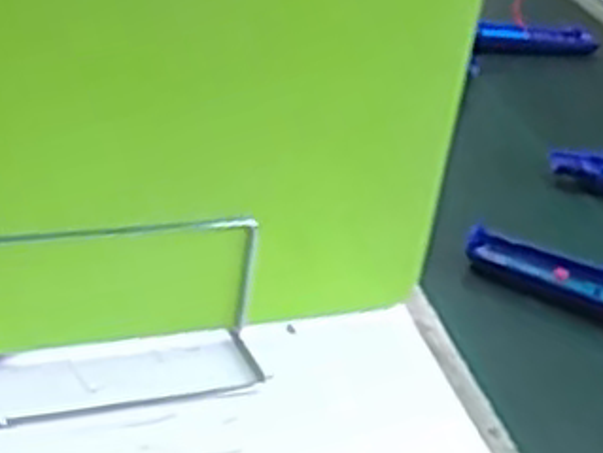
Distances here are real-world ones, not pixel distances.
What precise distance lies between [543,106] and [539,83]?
2.4 centimetres

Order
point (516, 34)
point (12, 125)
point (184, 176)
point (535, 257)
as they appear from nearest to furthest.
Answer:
point (12, 125) → point (184, 176) → point (535, 257) → point (516, 34)

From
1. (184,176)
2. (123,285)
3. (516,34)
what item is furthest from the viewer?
(516,34)

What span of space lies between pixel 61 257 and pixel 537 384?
11.28 inches

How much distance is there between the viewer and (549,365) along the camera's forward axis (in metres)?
0.732

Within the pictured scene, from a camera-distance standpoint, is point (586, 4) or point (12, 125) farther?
point (586, 4)

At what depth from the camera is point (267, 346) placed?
2.254 feet

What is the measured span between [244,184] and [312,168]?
0.035 metres

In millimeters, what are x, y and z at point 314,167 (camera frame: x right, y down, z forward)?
(7, -30, 611)

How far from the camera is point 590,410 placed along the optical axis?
0.695 metres

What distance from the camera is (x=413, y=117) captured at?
59.7 centimetres

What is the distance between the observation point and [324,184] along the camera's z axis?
624 mm

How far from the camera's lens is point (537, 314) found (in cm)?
77.4

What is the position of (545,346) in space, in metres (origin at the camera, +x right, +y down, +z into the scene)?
(0.149, 0.073, 0.748)

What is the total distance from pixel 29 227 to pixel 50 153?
0.206 ft

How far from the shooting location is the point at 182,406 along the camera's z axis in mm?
621

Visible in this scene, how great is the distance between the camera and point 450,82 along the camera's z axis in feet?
1.915

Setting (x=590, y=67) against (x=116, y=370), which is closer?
(x=116, y=370)

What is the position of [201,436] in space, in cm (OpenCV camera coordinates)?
(-4.9, 10.4, 60.5)

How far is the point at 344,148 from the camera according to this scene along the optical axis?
0.602 m

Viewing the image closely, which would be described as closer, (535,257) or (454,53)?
(454,53)

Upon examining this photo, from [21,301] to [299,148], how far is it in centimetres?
18.8

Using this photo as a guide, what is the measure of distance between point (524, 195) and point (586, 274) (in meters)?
0.145
